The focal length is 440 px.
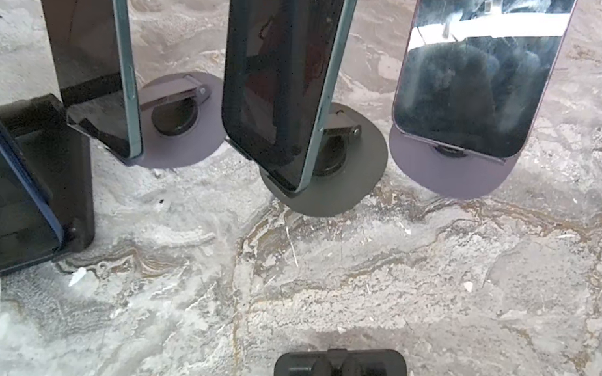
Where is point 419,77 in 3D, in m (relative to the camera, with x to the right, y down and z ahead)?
(0.062, -0.053, 0.228)

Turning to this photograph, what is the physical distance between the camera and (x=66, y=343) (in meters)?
0.261

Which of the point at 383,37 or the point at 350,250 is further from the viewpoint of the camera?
the point at 383,37

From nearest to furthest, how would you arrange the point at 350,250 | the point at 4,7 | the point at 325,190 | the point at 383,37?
the point at 350,250 < the point at 325,190 < the point at 383,37 < the point at 4,7

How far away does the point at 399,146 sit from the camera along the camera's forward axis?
295 mm

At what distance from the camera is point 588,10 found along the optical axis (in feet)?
1.090

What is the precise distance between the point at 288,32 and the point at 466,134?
0.101m

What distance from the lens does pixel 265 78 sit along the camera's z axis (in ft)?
0.745

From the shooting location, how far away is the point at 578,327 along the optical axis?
220 mm

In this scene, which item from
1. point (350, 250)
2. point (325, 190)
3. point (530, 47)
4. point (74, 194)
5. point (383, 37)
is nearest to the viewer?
point (530, 47)

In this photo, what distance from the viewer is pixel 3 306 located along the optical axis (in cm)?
27.9

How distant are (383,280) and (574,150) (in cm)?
15.1

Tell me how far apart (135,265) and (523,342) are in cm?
23.3

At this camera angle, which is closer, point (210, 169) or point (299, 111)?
point (299, 111)

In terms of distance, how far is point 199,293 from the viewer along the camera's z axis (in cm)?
26.4

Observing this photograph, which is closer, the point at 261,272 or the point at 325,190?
the point at 261,272

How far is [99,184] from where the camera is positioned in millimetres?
316

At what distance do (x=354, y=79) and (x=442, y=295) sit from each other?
0.164 meters

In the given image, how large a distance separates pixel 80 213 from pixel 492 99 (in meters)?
0.259

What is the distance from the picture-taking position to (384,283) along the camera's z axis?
0.816 ft

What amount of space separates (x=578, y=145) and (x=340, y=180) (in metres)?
0.157

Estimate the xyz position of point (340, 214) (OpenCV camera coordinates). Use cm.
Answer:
(2.5, 1.6, 27.6)

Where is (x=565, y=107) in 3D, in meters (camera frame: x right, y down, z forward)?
(0.181, -0.052, 0.292)
